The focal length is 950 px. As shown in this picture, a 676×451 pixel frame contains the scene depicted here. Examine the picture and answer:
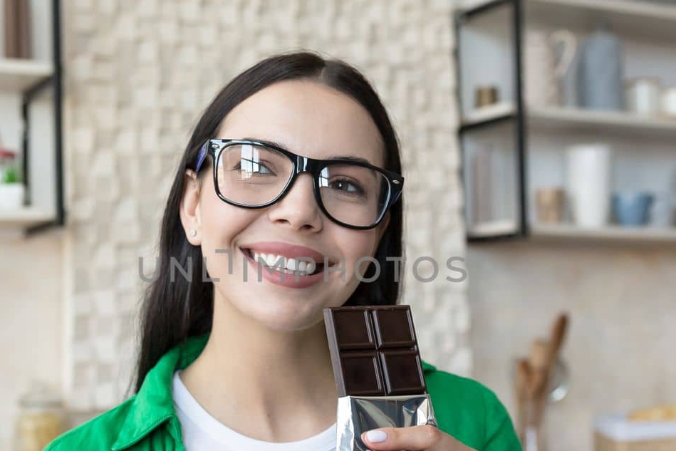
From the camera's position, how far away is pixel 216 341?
117cm

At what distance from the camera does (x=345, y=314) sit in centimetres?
92

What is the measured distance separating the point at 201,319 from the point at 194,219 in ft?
0.56

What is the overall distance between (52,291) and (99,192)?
0.26m

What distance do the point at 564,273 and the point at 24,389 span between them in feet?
5.26

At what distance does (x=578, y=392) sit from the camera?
2.86 metres

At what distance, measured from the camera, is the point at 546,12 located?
2836 mm

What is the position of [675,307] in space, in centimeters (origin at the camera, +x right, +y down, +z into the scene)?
(108, 26, 307)

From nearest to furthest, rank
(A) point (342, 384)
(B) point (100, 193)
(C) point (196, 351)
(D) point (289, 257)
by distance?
(A) point (342, 384) < (D) point (289, 257) < (C) point (196, 351) < (B) point (100, 193)

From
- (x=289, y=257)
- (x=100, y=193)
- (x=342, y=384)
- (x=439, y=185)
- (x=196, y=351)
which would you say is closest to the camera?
(x=342, y=384)

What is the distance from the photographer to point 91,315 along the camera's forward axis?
2.19 metres

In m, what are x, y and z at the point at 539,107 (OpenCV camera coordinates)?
(0.55, -0.32, 2.63)

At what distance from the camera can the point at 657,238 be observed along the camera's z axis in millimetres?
2723

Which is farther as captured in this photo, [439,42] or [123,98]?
[439,42]

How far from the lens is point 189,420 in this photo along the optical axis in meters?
1.13

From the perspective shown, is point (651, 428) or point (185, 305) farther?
point (651, 428)

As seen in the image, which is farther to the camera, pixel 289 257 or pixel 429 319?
pixel 429 319

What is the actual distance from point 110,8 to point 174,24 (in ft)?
0.53

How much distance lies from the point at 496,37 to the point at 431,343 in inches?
36.7

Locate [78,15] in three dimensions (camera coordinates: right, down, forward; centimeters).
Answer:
(-61, -49, 223)

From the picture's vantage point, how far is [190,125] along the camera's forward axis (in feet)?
7.60

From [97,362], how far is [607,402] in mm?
1584

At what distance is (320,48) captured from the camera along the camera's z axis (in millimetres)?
2517
